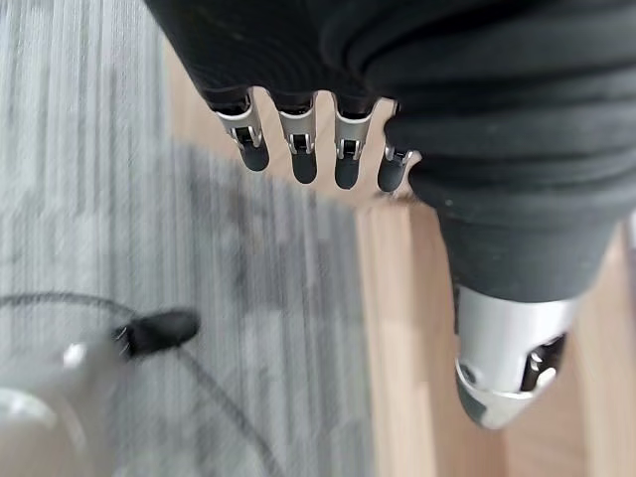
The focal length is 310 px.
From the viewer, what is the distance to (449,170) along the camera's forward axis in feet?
0.19

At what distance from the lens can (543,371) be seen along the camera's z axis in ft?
0.22

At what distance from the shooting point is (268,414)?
1.974 ft

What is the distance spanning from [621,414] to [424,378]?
0.38 m

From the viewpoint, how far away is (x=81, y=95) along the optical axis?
542mm

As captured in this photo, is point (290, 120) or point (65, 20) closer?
point (290, 120)

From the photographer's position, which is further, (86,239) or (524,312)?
(86,239)

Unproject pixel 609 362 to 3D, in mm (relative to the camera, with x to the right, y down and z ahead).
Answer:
(303, 113, 330)

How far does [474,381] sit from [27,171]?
2.221 feet

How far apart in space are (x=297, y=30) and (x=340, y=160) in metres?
0.12

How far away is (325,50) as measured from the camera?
0.06 m

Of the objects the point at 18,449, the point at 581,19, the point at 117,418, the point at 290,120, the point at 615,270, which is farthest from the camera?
the point at 117,418

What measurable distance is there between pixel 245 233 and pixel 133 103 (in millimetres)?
307

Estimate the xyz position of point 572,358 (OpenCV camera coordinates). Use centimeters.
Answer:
(28.1, 11.6, 35.3)

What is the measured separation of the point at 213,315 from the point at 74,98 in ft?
1.46

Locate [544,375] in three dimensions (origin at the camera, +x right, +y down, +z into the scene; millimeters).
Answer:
(47, 26, 67)

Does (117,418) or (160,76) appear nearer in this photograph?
(117,418)

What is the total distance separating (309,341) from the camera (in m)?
0.66

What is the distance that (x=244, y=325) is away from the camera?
60.8 cm

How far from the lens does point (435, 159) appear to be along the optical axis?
0.201 ft

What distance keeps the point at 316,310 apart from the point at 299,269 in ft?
0.32

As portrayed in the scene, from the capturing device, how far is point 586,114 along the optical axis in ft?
0.13

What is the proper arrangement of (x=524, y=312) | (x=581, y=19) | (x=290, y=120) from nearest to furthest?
(x=581, y=19)
(x=524, y=312)
(x=290, y=120)
